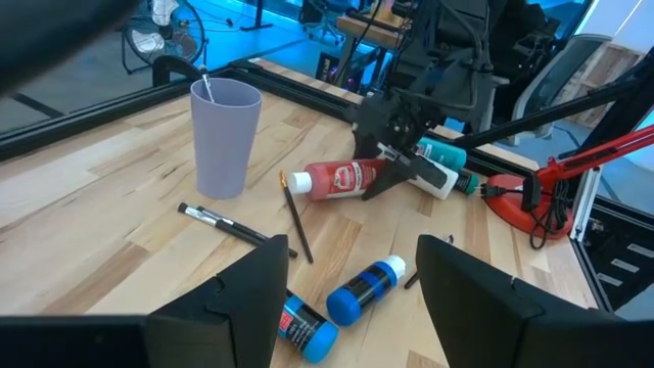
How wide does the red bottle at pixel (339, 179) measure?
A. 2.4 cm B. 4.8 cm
B
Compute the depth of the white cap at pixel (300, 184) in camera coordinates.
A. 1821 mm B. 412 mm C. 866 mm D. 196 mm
B
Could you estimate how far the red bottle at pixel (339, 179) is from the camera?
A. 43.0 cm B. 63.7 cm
A
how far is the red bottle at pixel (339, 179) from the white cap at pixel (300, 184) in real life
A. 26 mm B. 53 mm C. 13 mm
B
